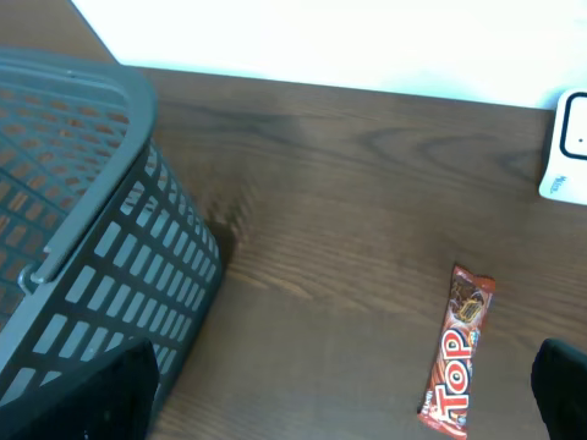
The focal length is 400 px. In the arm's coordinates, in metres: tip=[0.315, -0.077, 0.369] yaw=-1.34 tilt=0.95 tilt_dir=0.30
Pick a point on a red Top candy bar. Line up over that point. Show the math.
Red Top candy bar: at (445, 402)
Going straight down, the gripper lands at: (373, 416)
Offset right in the image ≈ 0.076 m
Offset up in the image ≈ 0.012 m
Image right, in the arm's axes = (cos(yaw), sin(yaw)) = (cos(-1.34), sin(-1.34)) = (0.229, -0.973)
Image up, in the arm's axes = (-sin(yaw), cos(yaw)) = (0.973, 0.229)
Move = offset right × image right + offset up × image up = 0.076 × (0.229, -0.973) + 0.012 × (0.973, 0.229) = (0.029, -0.071) m
Goal = tip + move = (0.315, -0.077) + (0.029, -0.071) = (0.344, -0.148) m
Length of the move = √(0.029² + (-0.071)²) = 0.077 m
Lined up before moving (within 0.02 m)? 0.077 ≥ 0.02, so no
